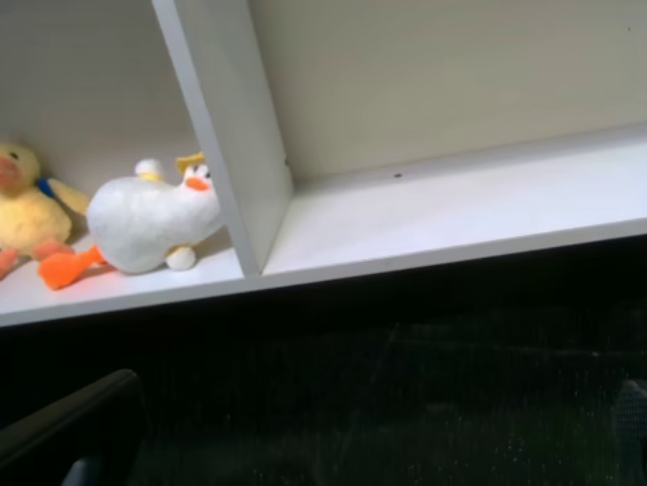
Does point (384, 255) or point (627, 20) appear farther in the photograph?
point (627, 20)

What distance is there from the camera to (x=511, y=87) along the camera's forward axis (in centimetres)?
43.5

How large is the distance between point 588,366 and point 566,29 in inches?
12.50

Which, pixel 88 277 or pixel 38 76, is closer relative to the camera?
pixel 88 277

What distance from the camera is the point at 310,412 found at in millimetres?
319

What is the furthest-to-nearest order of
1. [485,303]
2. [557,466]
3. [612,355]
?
[485,303]
[612,355]
[557,466]

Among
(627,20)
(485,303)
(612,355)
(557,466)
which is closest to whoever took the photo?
(557,466)

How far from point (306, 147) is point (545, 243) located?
0.273m

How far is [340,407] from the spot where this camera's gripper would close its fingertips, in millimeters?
235

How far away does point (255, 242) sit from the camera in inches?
12.70

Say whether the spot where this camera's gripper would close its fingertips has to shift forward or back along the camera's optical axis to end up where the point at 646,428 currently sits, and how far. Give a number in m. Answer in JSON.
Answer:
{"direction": "back", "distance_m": 0.018}

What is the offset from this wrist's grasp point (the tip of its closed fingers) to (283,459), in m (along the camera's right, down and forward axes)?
(-0.033, 0.107, 0.194)

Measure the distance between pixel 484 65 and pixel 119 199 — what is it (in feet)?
1.162

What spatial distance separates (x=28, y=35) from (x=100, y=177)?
138mm

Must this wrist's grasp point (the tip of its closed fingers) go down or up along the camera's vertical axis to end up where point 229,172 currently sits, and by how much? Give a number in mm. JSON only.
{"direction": "up", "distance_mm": 81}

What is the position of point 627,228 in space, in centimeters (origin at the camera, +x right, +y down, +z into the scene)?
(20.6, -1.0, 28.3)

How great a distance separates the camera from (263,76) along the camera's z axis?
16.86 inches

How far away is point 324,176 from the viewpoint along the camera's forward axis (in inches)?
19.39

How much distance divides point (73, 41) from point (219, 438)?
374 mm

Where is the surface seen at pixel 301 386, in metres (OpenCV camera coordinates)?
(-0.017, 0.112, 0.344)

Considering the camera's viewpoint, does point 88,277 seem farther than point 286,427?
Yes

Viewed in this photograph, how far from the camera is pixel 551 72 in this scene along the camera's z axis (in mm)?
426

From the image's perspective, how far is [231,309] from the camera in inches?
18.22

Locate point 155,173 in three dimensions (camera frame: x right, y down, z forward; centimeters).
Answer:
(-13.5, -5.6, 36.7)

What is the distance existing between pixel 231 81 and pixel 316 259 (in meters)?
0.142

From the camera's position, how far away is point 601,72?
1.387ft

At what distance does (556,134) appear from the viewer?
45.5cm
